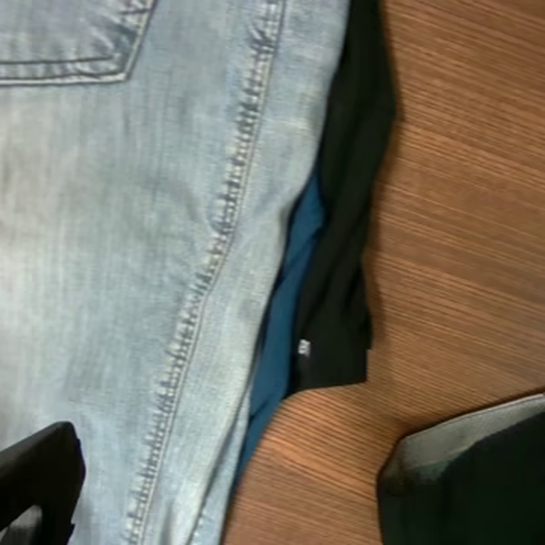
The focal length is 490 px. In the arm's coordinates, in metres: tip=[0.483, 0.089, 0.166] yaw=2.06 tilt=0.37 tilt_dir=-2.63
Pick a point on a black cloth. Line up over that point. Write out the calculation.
Black cloth: at (333, 330)
Spot straight below the gripper: (324, 318)
Offset right in the picture ≈ 0.004 m
Offset up in the picture ≈ -0.005 m
Picture right, in the arm's axes = (cos(yaw), sin(yaw)) = (cos(2.06), sin(2.06)) = (-0.470, 0.883)
Picture up, in the arm's axes = (-sin(yaw), cos(yaw)) = (-0.883, -0.470)
Move = offset right × picture right + offset up × picture up = 0.004 × (-0.470, 0.883) + (-0.005) × (-0.883, -0.470) = (0.003, 0.006) m
New position = tip + move = (0.483, 0.089) + (0.003, 0.006) = (0.486, 0.095) m
Distance to move = √(0.003² + 0.006²) = 0.007 m
Already lined up (within 0.02 m)? 0.007 < 0.02, so yes
